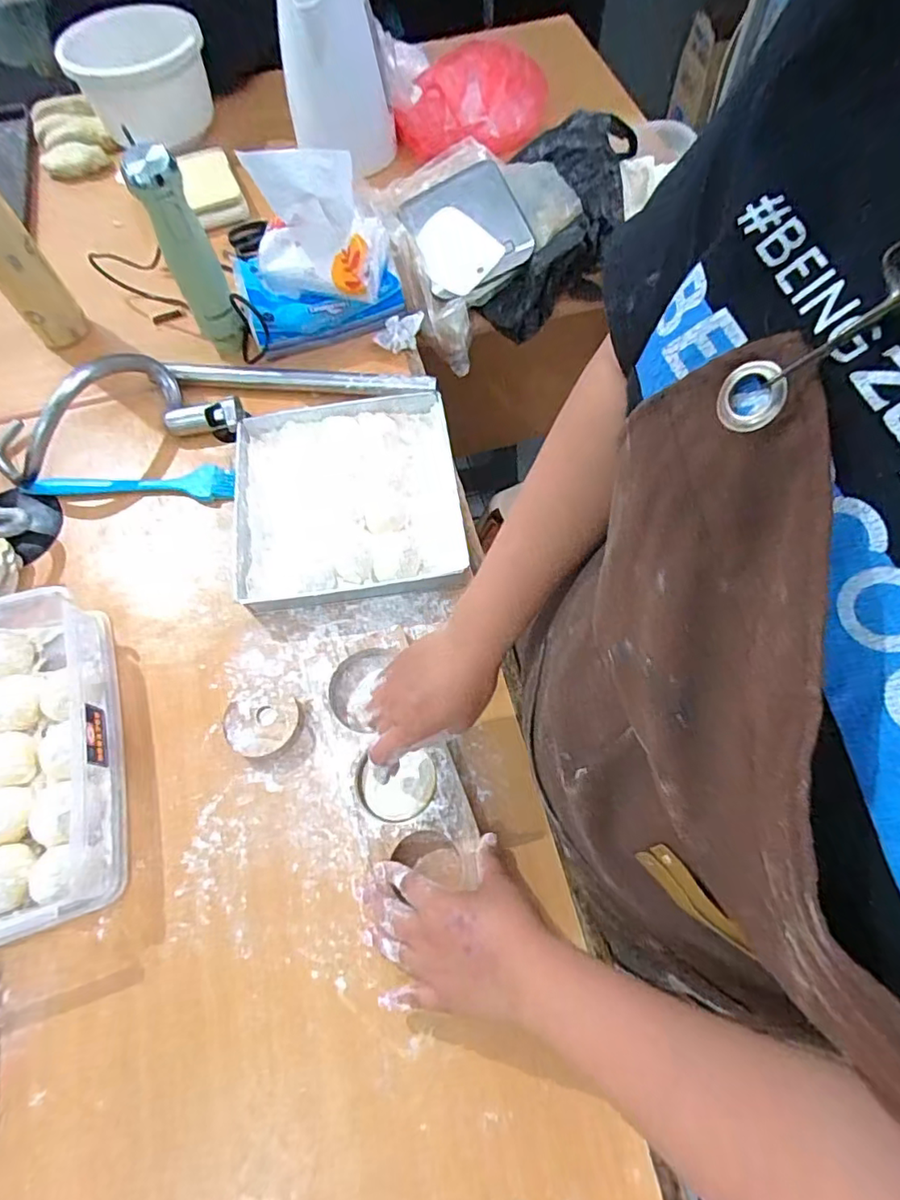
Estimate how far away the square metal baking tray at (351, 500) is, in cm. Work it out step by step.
Edges: (234, 502), (459, 502)
Physical size parallel to the image plane ≈ 23.8 cm
Apparent size = 459 - 234 = 225 px
Focal length ≈ 580 px
Depth = focal length · physical size / apparent size = 580 · 23.8 / 225 = 61.4 cm
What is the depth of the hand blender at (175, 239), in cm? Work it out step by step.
Edges: (136, 146), (242, 359)
Physical size parallel to the image plane ≈ 26.0 cm
Apparent size = √((242 - 136)² + (359 - 146)²) = 238 px
Depth = focal length · physical size / apparent size = 580 · 26.0 / 238 = 63.4 cm
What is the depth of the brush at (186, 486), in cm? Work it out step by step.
Edges: (23, 490), (234, 488)
Physical size parallel to the image plane ≈ 23.4 cm
Apparent size = √((234 - 23)² + (490 - 488)²) = 211 px
Depth = focal length · physical size / apparent size = 580 · 23.4 / 211 = 64.3 cm
